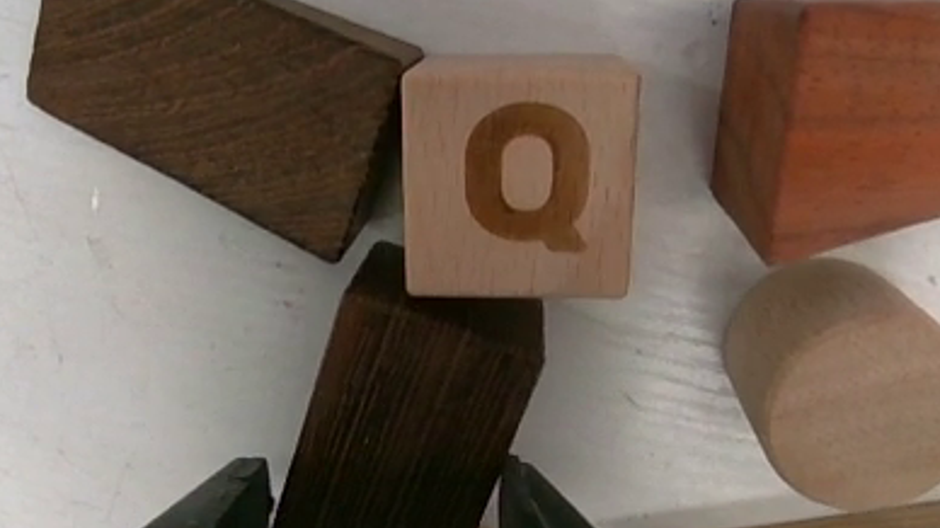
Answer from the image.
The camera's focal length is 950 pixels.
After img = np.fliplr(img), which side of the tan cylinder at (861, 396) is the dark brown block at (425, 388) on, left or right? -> right
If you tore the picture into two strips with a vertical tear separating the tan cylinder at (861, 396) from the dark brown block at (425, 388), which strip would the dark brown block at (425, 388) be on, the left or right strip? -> left
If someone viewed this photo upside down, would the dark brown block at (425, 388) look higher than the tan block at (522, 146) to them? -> yes
